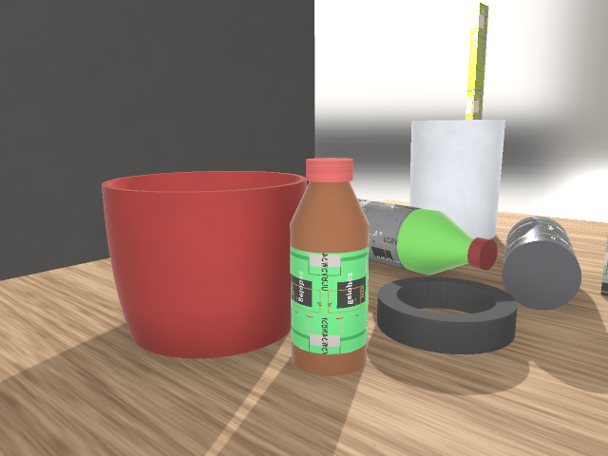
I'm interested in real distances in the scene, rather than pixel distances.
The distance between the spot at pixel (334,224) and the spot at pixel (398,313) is 10.3 centimeters.
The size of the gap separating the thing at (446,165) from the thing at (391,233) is 10.0 centimeters.
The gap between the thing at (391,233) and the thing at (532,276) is 0.6 centimeters.
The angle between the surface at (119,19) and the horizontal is 90°.
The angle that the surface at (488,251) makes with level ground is 90°.
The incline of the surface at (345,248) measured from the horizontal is 89°.
